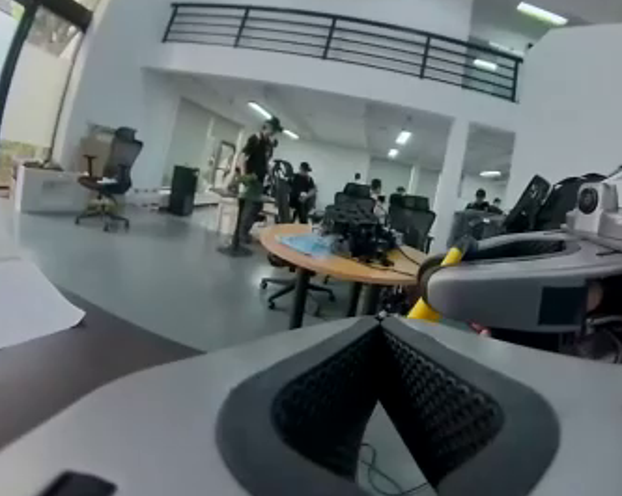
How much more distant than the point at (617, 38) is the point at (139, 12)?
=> 2.06 meters.
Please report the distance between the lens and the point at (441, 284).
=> 0.15 meters.
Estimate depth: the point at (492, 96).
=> 3.02 meters.
